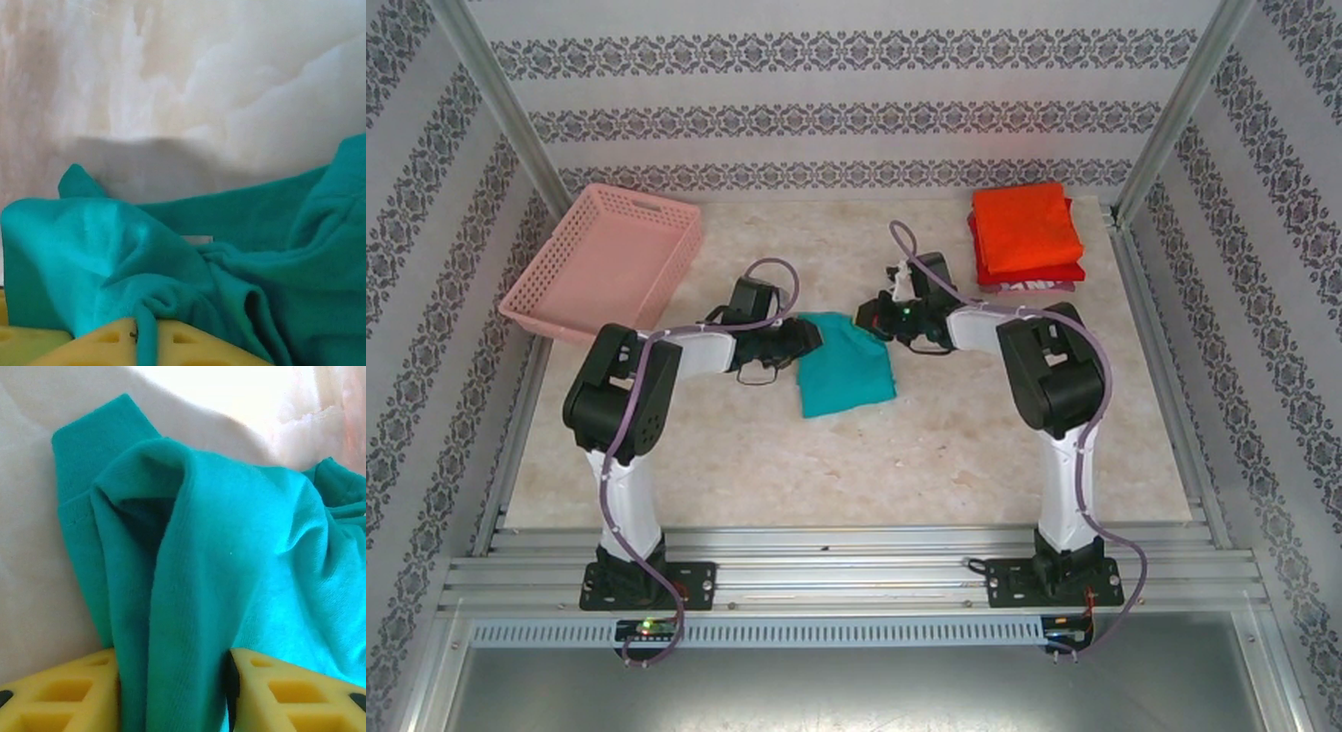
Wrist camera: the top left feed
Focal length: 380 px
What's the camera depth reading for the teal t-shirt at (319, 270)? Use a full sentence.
The teal t-shirt at (319, 270) appears at a camera distance of 8.4 centimeters.
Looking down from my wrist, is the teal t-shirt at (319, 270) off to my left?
no
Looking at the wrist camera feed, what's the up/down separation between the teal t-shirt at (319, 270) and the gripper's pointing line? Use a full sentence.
On the wrist cam picture, the teal t-shirt at (319, 270) is away from where the fingers aim, vertically, by 2.1 centimeters up.
